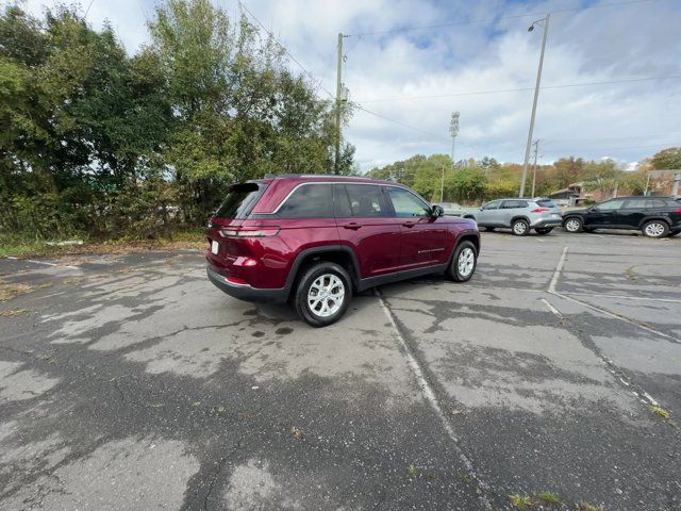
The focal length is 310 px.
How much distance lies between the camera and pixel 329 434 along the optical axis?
2.12 m

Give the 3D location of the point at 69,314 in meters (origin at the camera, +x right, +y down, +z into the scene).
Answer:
(-3.67, 0.80, 4.18)

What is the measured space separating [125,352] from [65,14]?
10823 millimetres

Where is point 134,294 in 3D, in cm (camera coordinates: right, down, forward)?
(-336, 63, 504)

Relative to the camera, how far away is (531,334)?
11.9 feet

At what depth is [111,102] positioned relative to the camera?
8.73 m

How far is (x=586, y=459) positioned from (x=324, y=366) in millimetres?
1982

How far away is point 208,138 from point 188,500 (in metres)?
10.6

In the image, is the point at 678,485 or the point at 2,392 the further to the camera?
the point at 2,392

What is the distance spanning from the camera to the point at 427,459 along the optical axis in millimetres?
1923

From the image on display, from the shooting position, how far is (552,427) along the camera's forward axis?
217 cm

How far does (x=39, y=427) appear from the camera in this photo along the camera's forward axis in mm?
2156

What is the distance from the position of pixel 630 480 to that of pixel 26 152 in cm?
1273

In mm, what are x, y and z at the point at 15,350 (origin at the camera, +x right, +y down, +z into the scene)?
(-3388, 992, 3213)

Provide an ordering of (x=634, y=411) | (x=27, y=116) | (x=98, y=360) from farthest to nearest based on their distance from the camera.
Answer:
(x=27, y=116) > (x=98, y=360) > (x=634, y=411)

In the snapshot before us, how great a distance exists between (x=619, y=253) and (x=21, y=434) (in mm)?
12458

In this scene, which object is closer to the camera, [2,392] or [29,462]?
[29,462]

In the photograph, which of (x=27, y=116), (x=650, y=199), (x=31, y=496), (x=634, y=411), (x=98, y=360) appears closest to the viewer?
(x=31, y=496)

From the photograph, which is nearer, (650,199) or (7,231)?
(7,231)

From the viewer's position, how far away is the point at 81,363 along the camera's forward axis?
297 centimetres

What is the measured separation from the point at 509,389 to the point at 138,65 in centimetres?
1193

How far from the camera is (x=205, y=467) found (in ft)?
6.08

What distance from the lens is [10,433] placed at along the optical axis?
82.4 inches
